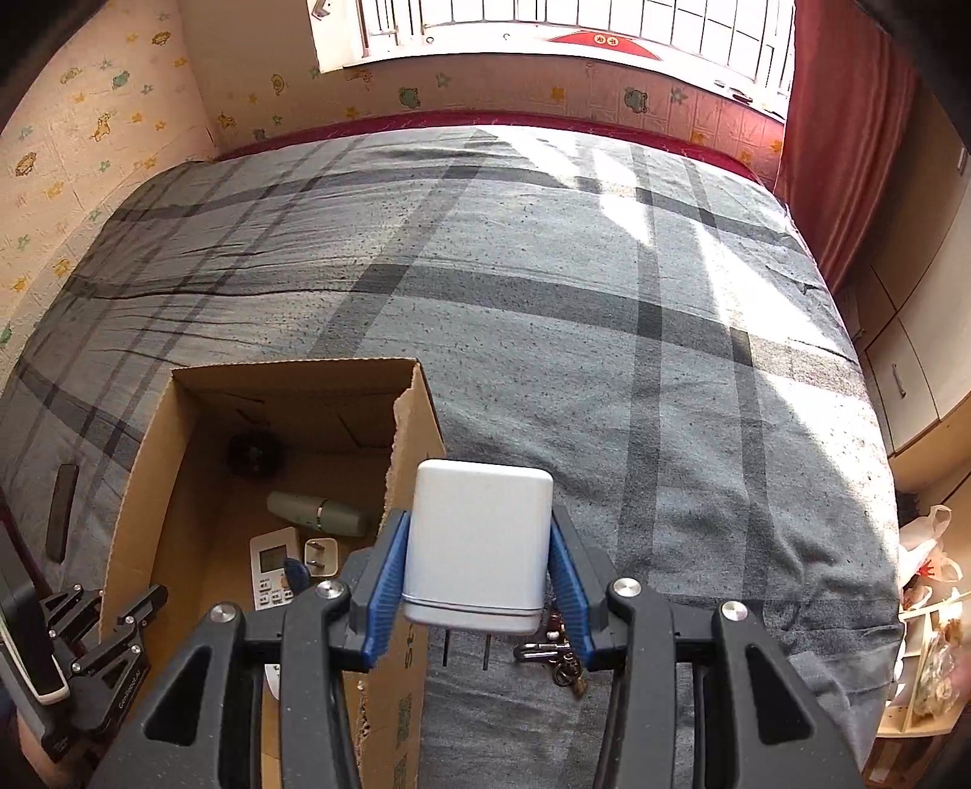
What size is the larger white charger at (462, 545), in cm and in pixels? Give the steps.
Physical span ≈ 3.9 cm
Endpoints: (407, 540), (547, 554)
Span in pixels = √((547 - 407)² + (554 - 540)²) = 141 px
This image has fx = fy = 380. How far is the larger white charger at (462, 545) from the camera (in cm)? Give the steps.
Depth = focal length · physical span / span in pixels = 380 · 3.9 / 141 = 10.5 cm
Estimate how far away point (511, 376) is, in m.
0.331
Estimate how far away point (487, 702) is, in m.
0.202
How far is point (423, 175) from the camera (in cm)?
54.1
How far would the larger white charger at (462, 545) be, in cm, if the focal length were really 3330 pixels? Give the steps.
Depth = focal length · physical span / span in pixels = 3330 · 3.9 / 141 = 92.1 cm
